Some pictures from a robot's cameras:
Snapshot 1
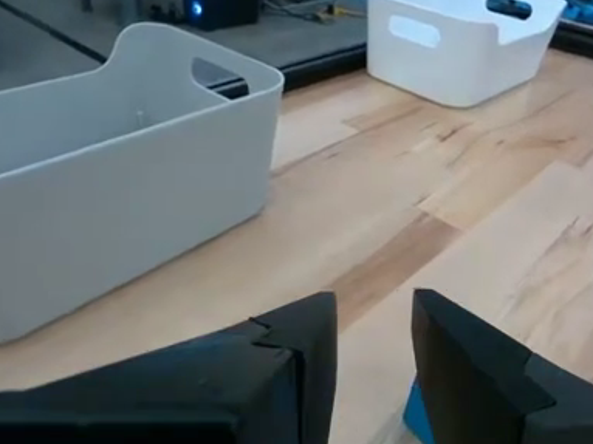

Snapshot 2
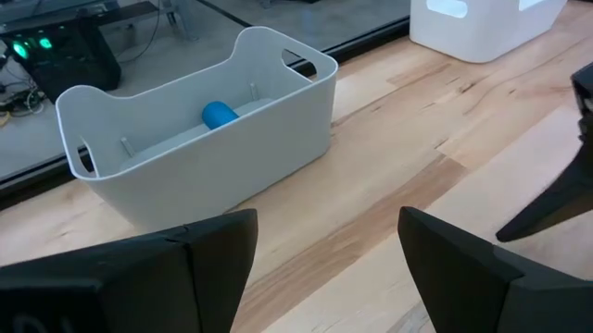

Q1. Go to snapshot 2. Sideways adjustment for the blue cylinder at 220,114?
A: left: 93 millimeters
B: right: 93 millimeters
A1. A: left: 93 millimeters

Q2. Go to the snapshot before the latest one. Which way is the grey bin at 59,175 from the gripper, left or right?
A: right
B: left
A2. B: left

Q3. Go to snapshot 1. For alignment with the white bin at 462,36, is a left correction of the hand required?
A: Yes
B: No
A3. B: No

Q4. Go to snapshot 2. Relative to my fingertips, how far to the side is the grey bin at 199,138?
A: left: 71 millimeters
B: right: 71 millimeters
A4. A: left: 71 millimeters

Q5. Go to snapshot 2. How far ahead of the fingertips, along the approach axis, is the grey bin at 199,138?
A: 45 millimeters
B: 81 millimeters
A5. B: 81 millimeters

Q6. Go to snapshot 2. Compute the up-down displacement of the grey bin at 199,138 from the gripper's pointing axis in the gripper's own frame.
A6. Up: 11 millimeters.

